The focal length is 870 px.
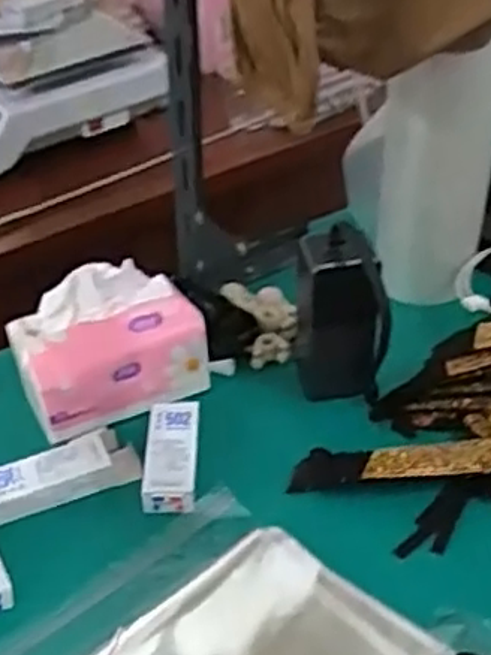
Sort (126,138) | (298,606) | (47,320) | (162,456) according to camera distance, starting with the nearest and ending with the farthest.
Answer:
(298,606)
(162,456)
(47,320)
(126,138)

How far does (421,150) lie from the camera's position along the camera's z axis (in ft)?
2.552

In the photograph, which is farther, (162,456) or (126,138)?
(126,138)

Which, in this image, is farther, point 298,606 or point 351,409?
point 351,409

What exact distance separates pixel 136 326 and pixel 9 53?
0.707 m

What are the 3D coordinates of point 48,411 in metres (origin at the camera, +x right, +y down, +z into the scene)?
(-0.156, 0.067, 0.681)

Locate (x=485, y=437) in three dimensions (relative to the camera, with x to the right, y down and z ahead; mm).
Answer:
(176, 83, 654)

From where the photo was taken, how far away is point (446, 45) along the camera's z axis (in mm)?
623

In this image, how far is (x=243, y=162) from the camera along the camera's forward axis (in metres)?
1.216

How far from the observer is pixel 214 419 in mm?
750

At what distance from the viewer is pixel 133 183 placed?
3.716 feet

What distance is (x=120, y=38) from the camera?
1.297 meters

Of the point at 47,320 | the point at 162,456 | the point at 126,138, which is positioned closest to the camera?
the point at 162,456

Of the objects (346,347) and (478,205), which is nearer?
(346,347)

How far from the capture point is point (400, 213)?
827 mm

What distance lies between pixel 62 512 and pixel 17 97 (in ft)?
2.130

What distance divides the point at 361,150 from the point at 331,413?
306mm

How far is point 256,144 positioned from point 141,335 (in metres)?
0.572

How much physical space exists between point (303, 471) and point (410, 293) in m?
0.258

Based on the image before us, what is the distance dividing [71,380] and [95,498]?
9.6 cm

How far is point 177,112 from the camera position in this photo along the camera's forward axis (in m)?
0.822

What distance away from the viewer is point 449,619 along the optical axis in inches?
20.90

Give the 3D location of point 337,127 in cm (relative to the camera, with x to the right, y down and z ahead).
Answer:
(12.0, -26.2, 124.1)
